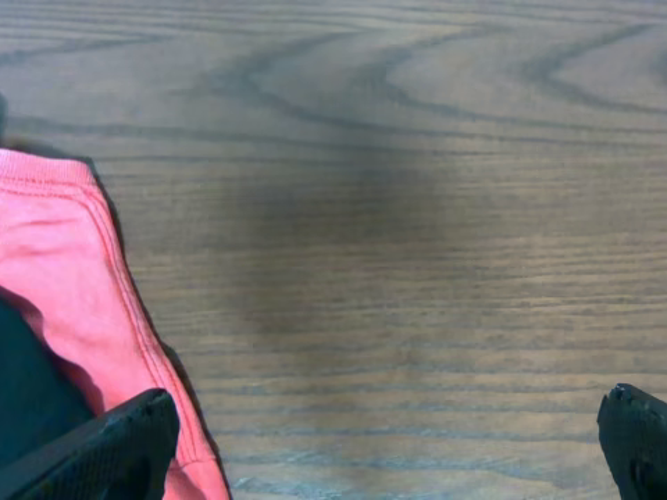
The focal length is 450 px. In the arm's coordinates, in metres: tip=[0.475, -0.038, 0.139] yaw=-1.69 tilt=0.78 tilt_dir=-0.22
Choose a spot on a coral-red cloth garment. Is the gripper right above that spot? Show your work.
Coral-red cloth garment: at (39, 236)
Where the gripper would land: (360, 404)
Offset right in the picture ≈ -0.170 m
Offset up in the picture ≈ 0.081 m
Picture right, in the arm's axes = (cos(yaw), sin(yaw)) = (cos(-1.69), sin(-1.69)) = (-0.119, -0.993)
Picture up, in the arm's axes = (-sin(yaw), cos(yaw)) = (0.993, -0.119)
Move = offset right × picture right + offset up × picture up = -0.170 × (-0.119, -0.993) + 0.081 × (0.993, -0.119) = (0.101, 0.159) m
Target = tip + move = (0.475, -0.038) + (0.101, 0.159) = (0.576, 0.121) m
Length of the move = √(0.101² + 0.159²) = 0.188 m
Lined up (within 0.02 m)? 0.188 ≥ 0.02, so no
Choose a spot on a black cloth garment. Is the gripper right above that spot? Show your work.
Black cloth garment: at (14, 404)
Where the gripper would land: (360, 404)
Offset right in the picture ≈ -0.158 m
Offset up in the picture ≈ -0.002 m
Picture right, in the arm's axes = (cos(yaw), sin(yaw)) = (cos(-1.69), sin(-1.69)) = (-0.119, -0.993)
Picture up, in the arm's axes = (-sin(yaw), cos(yaw)) = (0.993, -0.119)
Move = offset right × picture right + offset up × picture up = -0.158 × (-0.119, -0.993) + (-0.002) × (0.993, -0.119) = (0.017, 0.157) m
Target = tip + move = (0.475, -0.038) + (0.017, 0.157) = (0.492, 0.119) m
Length of the move = √(0.017² + 0.157²) = 0.158 m
Lined up (within 0.02 m)? 0.158 ≥ 0.02, so no
